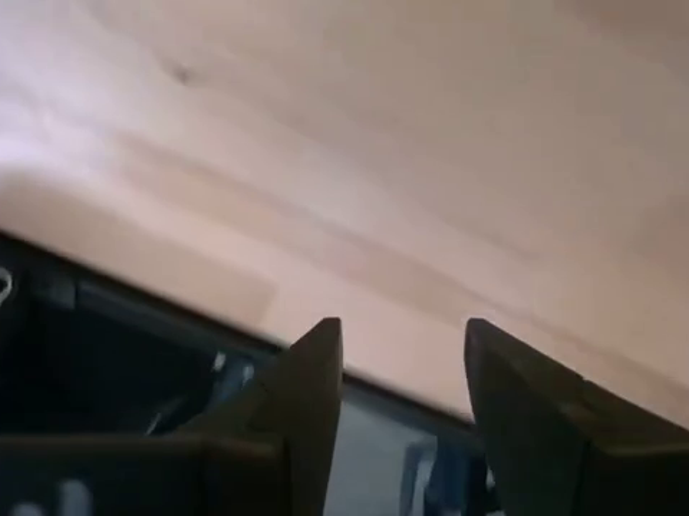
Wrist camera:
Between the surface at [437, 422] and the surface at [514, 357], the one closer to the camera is the surface at [514, 357].
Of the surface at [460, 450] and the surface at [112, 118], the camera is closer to the surface at [112, 118].
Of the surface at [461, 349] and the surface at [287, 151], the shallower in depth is the surface at [287, 151].
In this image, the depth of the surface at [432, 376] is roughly 22 cm.
